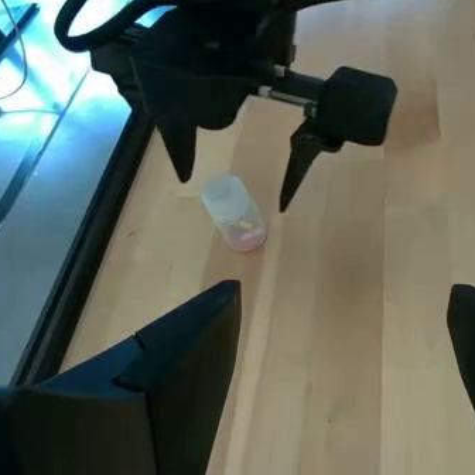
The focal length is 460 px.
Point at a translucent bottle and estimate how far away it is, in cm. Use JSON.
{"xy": [226, 200], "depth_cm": 33.0}
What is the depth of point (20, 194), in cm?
185.5
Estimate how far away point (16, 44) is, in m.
2.622
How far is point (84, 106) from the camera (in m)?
2.132
